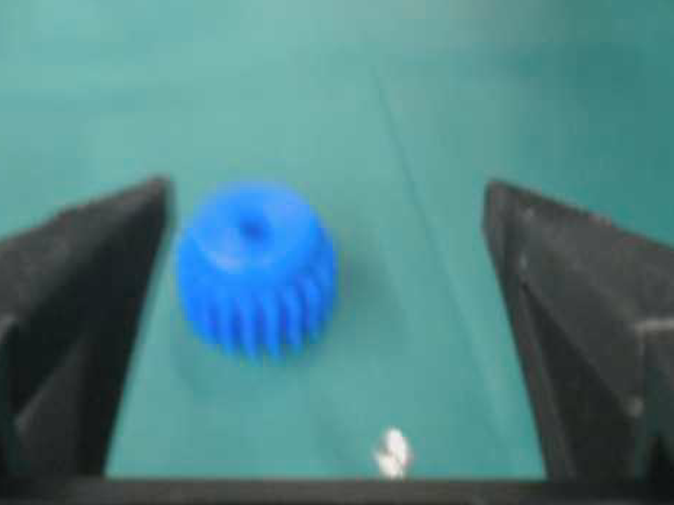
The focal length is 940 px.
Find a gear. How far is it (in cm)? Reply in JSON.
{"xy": [256, 269], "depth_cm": 35.8}
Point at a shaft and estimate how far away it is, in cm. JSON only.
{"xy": [394, 449], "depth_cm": 30.5}
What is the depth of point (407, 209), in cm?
44.3
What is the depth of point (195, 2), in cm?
57.7
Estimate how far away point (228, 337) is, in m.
0.372
